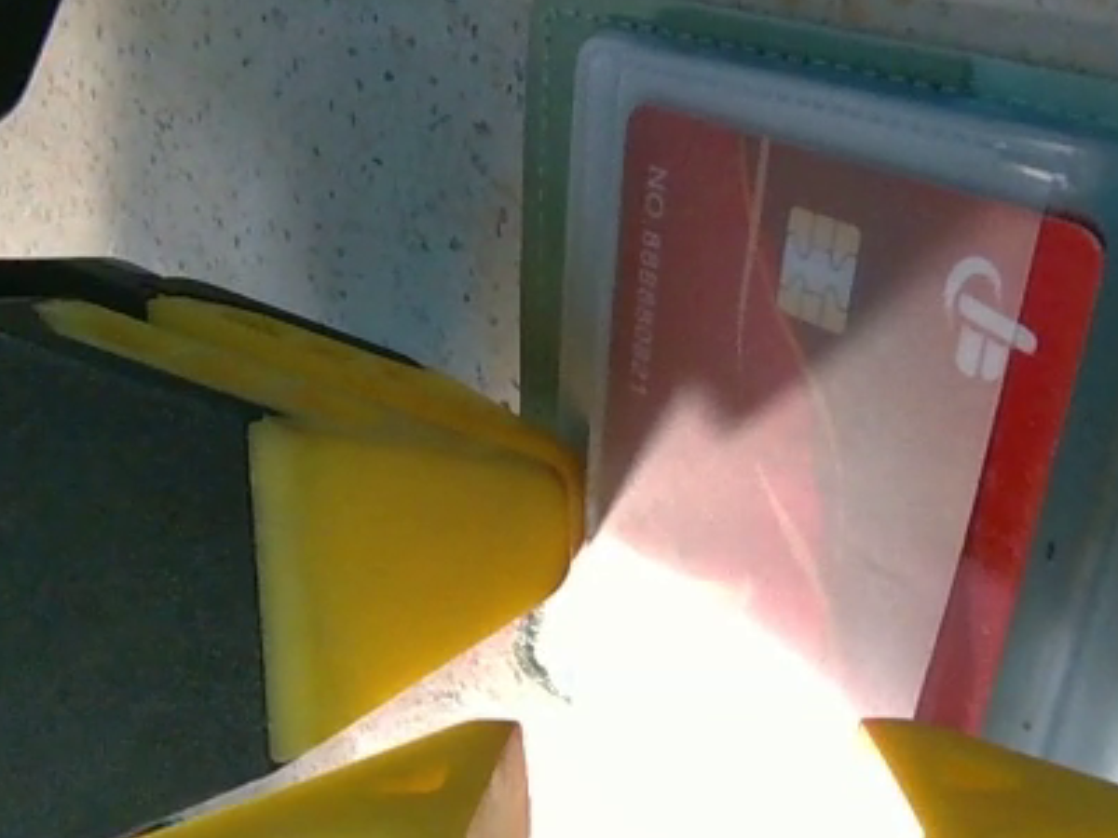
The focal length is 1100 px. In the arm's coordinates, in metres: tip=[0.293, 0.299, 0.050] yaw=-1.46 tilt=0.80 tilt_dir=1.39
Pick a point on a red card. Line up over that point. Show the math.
Red card: at (837, 414)
Going straight down, the gripper lands at: (884, 653)
Error right in the image ≈ -0.005 m
Error up in the image ≈ 0.025 m
Image right, in the arm's axes = (cos(yaw), sin(yaw)) = (cos(-1.46), sin(-1.46)) = (0.111, -0.994)
Image up, in the arm's axes = (-sin(yaw), cos(yaw)) = (0.994, 0.111)
Move = error right × image right + error up × image up = -0.005 × (0.111, -0.994) + 0.025 × (0.994, 0.111) = (0.024, 0.008) m
New position = tip + move = (0.293, 0.299) + (0.024, 0.008) = (0.317, 0.307) m
Distance to move = √(0.024² + 0.008²) = 0.025 m
Lined up to begin with (within 0.02 m)? 0.025 ≥ 0.02, so no
